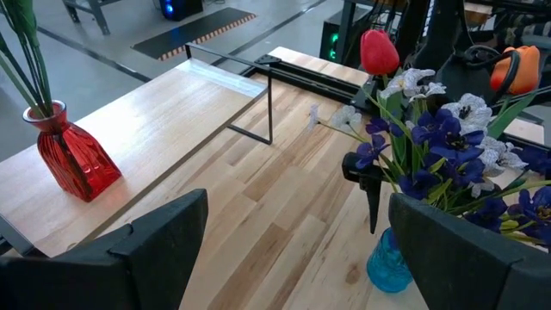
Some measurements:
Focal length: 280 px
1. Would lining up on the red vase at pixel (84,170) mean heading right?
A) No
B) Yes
A
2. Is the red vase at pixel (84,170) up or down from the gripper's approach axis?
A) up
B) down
B
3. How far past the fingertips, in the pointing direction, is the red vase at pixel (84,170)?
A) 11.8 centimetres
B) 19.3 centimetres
B
